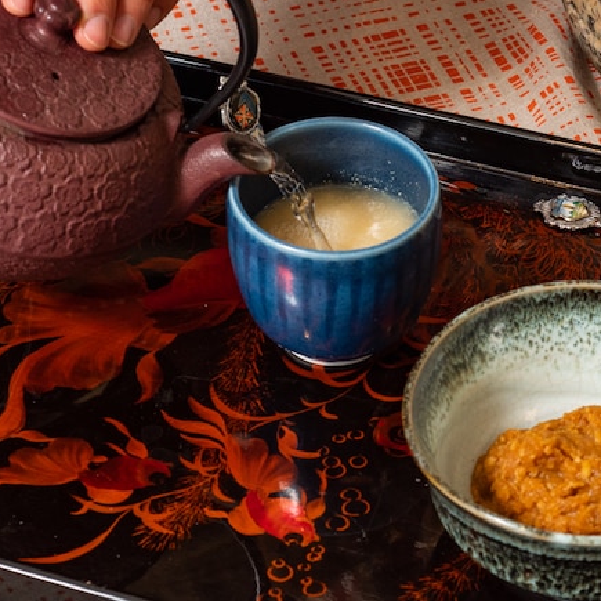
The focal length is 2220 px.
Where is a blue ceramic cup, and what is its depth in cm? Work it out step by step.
Pixel: (337, 281)
Opposite edges: (315, 361), (362, 120)
Apparent size = √((362 - 315)² + (361 - 120)²) = 246 px
Real size ≈ 9.1 cm
Depth = focal length × real size / apparent size = 2220 × 9.1 / 246 = 82.1 cm
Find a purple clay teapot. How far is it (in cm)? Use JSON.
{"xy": [31, 119], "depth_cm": 77.6}
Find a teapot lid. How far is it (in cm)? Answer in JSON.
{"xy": [36, 60], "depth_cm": 78.7}
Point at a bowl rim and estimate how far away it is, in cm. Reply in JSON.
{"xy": [571, 538], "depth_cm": 71.7}
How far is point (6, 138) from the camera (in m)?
0.779
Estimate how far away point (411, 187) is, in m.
0.857
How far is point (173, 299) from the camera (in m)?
0.887
